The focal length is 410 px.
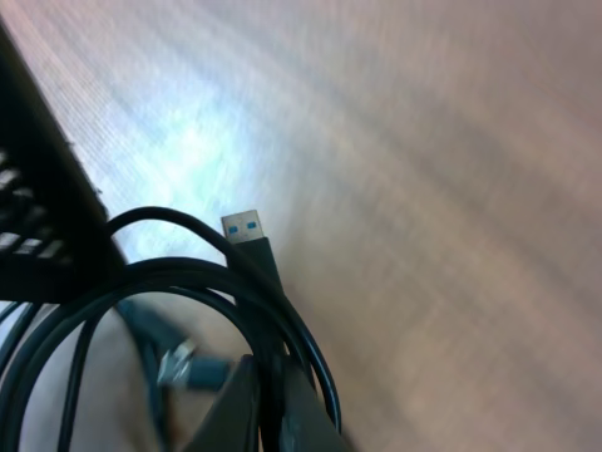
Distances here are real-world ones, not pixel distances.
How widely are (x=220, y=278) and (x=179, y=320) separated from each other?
8.9 cm

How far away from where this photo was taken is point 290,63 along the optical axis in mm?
262

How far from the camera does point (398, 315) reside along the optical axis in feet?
0.644

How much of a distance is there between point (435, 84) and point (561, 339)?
157 millimetres

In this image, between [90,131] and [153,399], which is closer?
[153,399]

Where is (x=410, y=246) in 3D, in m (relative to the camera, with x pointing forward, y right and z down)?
(0.211, 0.055, 0.010)

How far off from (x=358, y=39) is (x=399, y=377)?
21.1cm

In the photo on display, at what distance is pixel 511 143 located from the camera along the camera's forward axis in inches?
9.46

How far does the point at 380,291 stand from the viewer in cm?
20.1

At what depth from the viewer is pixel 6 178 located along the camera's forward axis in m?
0.082

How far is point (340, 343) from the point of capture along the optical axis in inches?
7.47

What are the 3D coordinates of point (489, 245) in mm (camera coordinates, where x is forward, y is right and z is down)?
(213, 95, 10)

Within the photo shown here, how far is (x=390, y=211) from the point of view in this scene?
219 millimetres

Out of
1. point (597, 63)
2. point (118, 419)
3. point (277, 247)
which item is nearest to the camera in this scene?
point (118, 419)

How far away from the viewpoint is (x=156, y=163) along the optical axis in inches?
8.92

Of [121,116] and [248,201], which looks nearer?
[248,201]

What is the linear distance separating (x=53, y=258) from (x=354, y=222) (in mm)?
149

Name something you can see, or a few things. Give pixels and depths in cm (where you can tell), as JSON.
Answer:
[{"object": "flat plug", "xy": [246, 229], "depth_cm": 12.4}, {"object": "cables", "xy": [186, 288]}]
